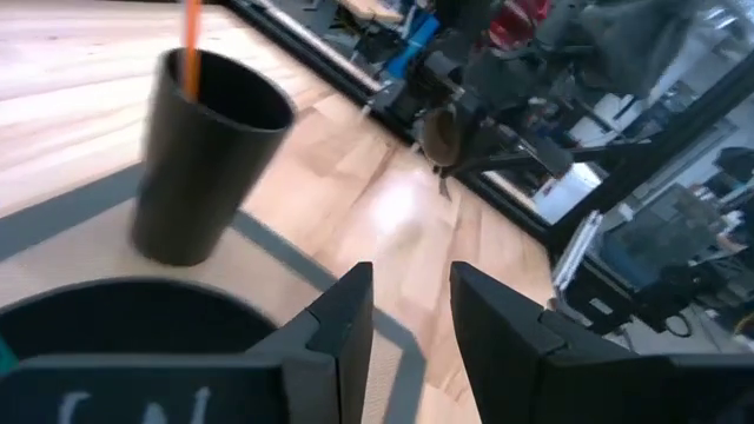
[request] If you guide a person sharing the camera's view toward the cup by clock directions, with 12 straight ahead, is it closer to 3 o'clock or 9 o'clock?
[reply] 9 o'clock
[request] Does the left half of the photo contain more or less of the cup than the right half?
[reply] more
